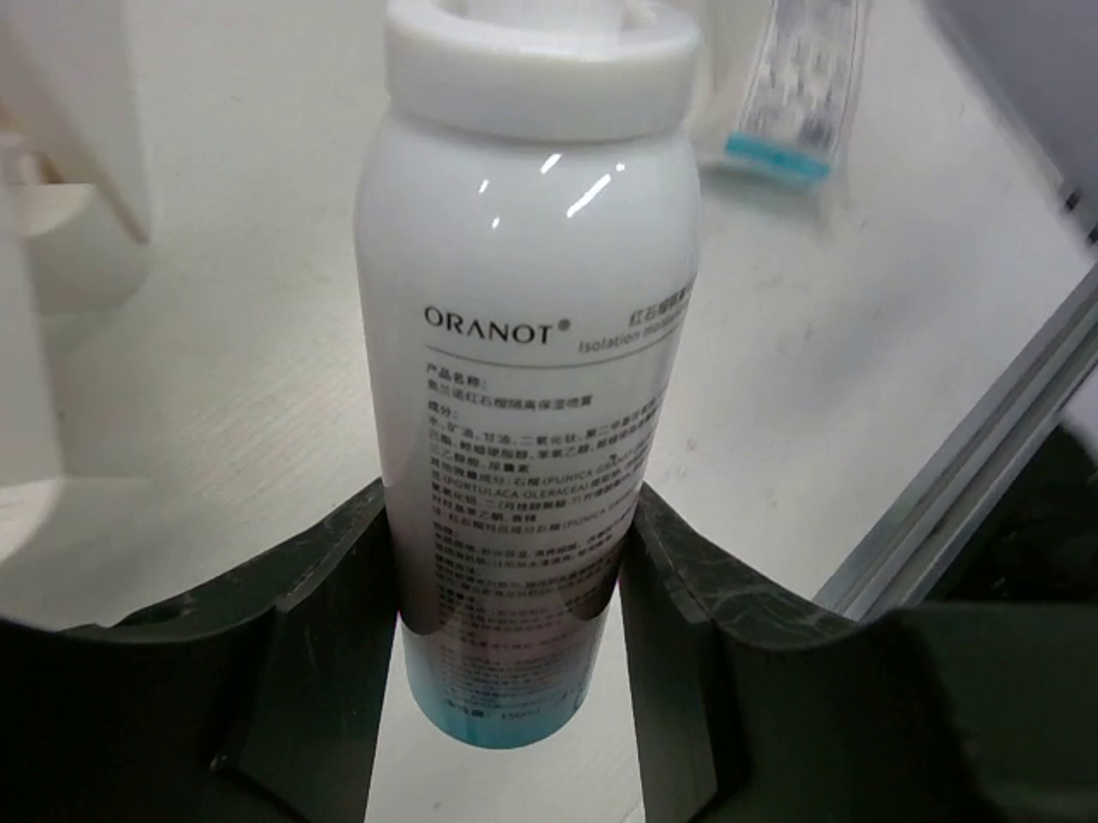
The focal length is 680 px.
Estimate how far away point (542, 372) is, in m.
0.081
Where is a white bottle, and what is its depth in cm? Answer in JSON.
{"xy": [527, 230], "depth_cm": 7.1}
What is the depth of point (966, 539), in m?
0.377
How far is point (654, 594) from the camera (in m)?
0.094
